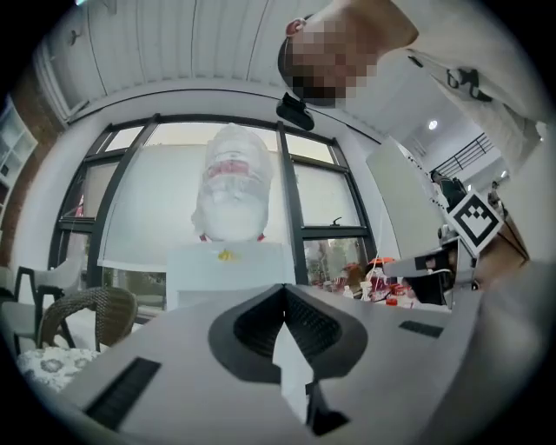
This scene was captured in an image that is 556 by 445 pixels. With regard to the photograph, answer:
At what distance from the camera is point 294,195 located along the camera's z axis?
1.135 meters

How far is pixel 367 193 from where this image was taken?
1.341 meters

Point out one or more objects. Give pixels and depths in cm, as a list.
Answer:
- inverted bottle (230, 187): 37.5 cm

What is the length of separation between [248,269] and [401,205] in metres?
1.403

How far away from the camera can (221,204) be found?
359 mm

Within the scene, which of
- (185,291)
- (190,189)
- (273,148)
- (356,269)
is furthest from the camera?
(273,148)

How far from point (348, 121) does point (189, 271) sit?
2544mm

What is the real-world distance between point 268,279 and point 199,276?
5.85 inches

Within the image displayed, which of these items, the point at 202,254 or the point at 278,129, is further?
the point at 278,129

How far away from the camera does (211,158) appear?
1.370 ft

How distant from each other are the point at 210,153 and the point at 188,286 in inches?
17.64

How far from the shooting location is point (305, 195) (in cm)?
125.0

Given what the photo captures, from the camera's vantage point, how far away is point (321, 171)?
1456 millimetres

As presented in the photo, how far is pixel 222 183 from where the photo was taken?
0.372 m

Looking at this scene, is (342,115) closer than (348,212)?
No

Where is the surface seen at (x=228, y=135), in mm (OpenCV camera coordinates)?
(-199, -333, 432)

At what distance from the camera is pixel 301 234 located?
1012 millimetres

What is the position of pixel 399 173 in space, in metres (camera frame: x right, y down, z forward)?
(1.143, -0.463, 0.963)
